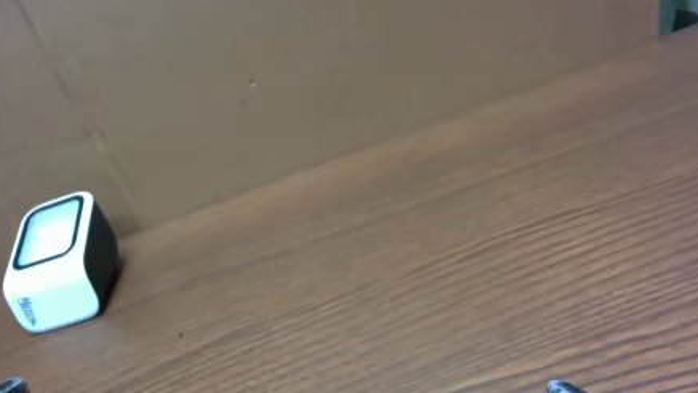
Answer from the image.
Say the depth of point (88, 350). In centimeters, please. Approximately 43 cm.
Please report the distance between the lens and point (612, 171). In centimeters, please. Looks like 46 cm.
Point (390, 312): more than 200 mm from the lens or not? yes
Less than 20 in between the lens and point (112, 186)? no
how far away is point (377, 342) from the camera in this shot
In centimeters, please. About 35 cm from the camera.
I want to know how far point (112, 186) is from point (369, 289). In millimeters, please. The distance is about 369 mm.
